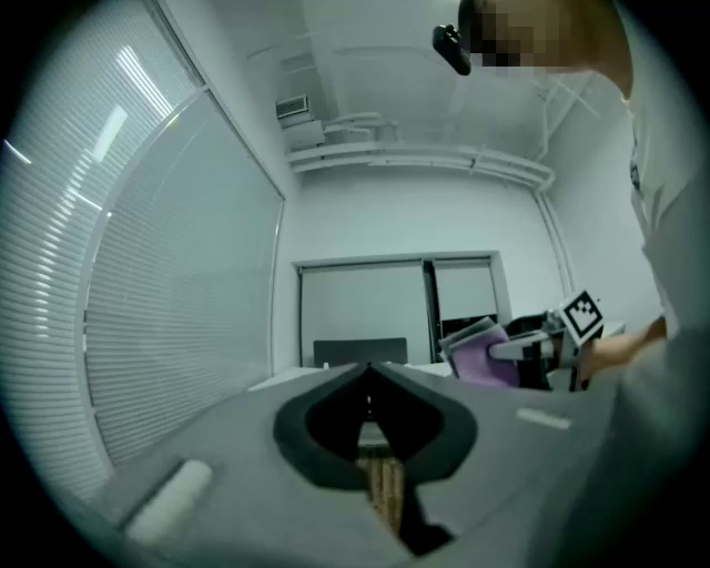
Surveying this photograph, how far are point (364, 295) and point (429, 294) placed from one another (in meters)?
0.681

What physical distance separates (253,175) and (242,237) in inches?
21.50

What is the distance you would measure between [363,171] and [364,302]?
64.87 inches

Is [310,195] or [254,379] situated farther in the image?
[310,195]

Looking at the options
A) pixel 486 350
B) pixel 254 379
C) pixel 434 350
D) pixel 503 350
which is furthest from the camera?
pixel 434 350

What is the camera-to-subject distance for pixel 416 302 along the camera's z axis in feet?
5.315

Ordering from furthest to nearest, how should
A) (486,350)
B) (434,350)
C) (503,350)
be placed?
(434,350) > (486,350) > (503,350)

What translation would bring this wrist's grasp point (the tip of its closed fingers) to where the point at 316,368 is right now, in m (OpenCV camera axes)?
(-0.408, 0.730, 1.254)

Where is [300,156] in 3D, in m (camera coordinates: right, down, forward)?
(-0.665, -1.347, 1.502)

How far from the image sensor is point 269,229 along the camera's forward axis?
1337 millimetres

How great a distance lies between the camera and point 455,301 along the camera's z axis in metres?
1.627

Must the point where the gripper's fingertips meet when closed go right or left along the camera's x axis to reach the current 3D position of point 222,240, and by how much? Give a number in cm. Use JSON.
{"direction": "left", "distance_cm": 86.2}

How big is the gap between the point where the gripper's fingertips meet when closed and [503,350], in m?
0.256

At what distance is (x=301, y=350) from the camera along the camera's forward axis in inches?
66.53

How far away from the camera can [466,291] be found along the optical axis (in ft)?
5.375

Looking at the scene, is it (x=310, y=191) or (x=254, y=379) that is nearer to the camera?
(x=254, y=379)

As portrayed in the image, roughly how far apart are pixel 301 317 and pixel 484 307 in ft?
6.507

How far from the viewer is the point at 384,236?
1653 millimetres

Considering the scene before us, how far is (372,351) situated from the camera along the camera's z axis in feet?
4.452

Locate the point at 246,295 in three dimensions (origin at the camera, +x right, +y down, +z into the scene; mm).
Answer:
(-811, 102, 1044)

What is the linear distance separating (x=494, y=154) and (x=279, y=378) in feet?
9.978

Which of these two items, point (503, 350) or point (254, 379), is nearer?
point (503, 350)

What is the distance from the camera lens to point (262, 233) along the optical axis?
4.096 feet

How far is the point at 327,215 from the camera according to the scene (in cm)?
178.6

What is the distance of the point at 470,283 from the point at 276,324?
199.2 centimetres

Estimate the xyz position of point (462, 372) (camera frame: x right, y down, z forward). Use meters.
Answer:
(0.180, 0.164, 0.252)

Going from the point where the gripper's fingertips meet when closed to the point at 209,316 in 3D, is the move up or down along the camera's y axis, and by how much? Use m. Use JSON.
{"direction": "down", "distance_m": 0.141}
